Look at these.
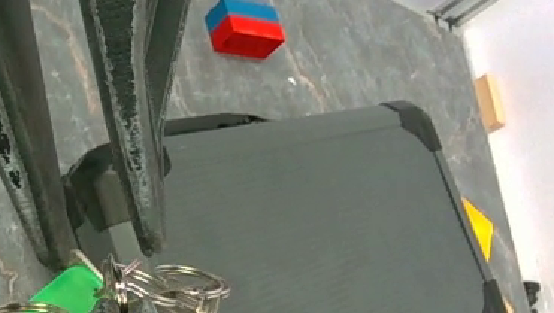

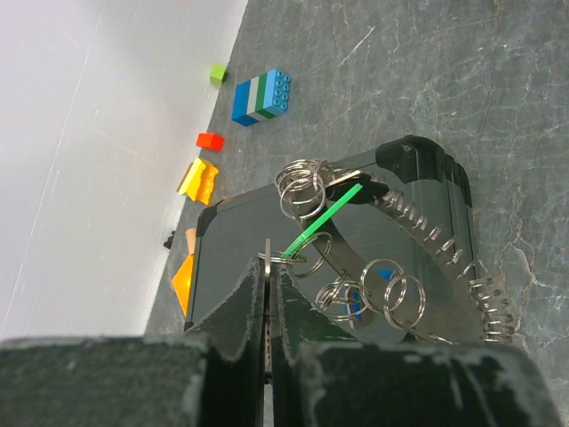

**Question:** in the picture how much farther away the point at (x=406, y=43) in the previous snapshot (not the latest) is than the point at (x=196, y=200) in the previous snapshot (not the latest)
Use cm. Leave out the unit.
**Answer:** 47.4

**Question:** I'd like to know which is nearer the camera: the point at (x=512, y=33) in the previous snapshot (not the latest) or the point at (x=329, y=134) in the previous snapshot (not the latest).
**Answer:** point at (x=329, y=134) in the previous snapshot (not the latest)

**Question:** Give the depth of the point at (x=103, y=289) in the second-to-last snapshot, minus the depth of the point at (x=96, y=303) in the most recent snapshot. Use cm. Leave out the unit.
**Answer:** -56.7

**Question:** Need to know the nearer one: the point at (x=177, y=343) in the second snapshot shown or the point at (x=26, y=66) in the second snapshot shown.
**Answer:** point at (x=177, y=343) in the second snapshot shown

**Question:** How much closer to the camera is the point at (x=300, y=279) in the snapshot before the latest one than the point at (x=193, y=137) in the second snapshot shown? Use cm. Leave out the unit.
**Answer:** 35.7

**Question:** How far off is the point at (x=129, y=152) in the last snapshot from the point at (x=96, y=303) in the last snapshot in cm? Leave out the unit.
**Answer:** 28.8

